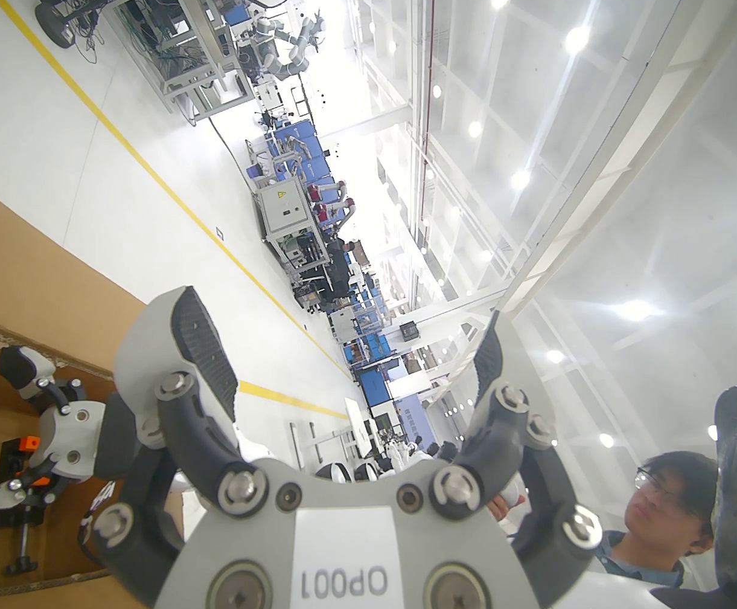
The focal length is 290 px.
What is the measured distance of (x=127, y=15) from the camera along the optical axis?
216.3 centimetres

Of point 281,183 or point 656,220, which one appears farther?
point 281,183

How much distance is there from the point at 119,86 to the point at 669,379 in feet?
24.577

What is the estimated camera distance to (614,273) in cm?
473.1

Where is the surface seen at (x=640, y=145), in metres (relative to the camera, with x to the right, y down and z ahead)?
(3.453, -1.998, 3.462)

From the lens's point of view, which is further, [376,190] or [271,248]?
[376,190]

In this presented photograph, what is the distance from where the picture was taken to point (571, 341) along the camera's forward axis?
605.8cm

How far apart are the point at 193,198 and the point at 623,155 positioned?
511.3 cm

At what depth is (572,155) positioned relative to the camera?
4488mm

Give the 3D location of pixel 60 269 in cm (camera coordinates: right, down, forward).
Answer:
(-37.6, -4.1, 31.4)

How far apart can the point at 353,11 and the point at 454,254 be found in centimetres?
750.3

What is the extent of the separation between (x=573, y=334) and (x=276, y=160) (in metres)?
7.053

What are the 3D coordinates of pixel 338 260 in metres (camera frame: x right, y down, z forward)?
(-0.594, -0.890, 5.758)

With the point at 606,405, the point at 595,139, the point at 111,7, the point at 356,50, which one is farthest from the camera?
the point at 356,50

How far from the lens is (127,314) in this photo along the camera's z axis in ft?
1.314

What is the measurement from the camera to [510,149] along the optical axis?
18.821 ft

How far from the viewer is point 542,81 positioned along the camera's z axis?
4.436 metres

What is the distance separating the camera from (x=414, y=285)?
9644mm

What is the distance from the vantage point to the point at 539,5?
12.565 ft

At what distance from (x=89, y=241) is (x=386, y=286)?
27.702 feet

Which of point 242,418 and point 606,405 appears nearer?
point 242,418

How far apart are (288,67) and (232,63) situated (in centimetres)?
59.0

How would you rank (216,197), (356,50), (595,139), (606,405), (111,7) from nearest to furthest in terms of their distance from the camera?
(111,7), (216,197), (595,139), (606,405), (356,50)
